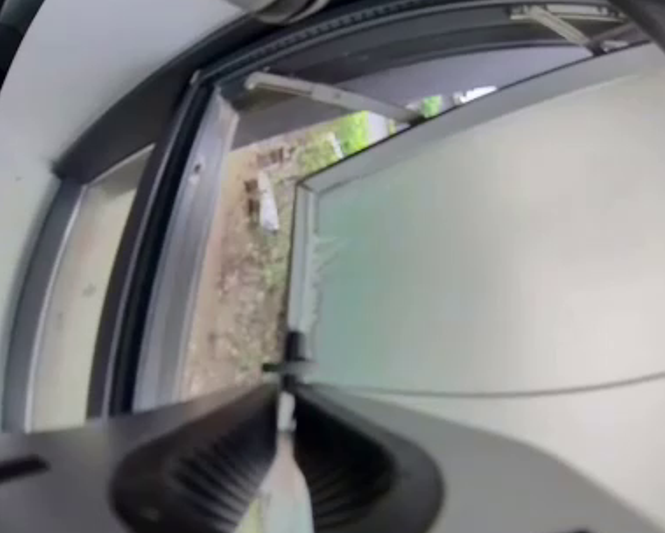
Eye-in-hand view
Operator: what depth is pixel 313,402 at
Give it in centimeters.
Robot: Approximately 10.1 cm.
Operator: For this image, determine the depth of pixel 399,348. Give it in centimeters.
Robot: Approximately 39.7 cm.
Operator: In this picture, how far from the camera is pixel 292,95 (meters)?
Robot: I'd estimate 0.413 m.
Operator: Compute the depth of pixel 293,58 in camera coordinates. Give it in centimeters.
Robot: Somewhere near 31.7 cm.
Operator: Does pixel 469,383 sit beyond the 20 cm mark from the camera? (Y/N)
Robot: Y
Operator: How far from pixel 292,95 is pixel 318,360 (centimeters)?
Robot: Around 48.1 cm.
